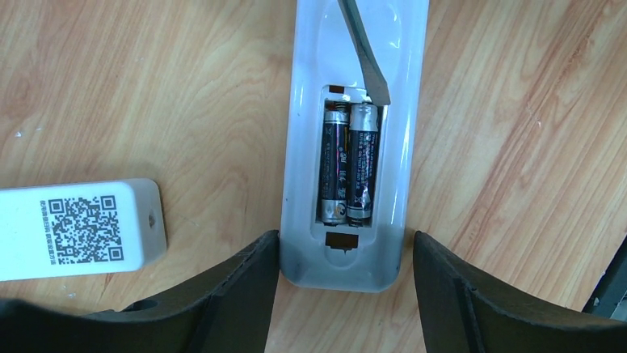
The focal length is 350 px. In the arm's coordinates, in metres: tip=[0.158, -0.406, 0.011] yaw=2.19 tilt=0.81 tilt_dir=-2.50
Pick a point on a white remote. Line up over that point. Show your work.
White remote: at (79, 228)
Where the gripper would land: (345, 238)
Error right in the image: about -0.101 m
Error up in the image: about 0.006 m
Image right, in the arm's axes = (cos(yaw), sin(yaw)) = (cos(2.19), sin(2.19)) = (-0.580, 0.814)
Image up, in the arm's axes = (-sin(yaw), cos(yaw)) = (-0.814, -0.580)
Move = error right * image right + error up * image up = -0.101 * (-0.580, 0.814) + 0.006 * (-0.814, -0.580) = (0.054, -0.086) m
New position = tip + move = (0.158, -0.406) + (0.054, -0.086) = (0.212, -0.492) m
Length of the move = sqrt(0.054^2 + (-0.086)^2) = 0.102 m
Already lined up (within 0.02 m)? 0.102 >= 0.02, so no
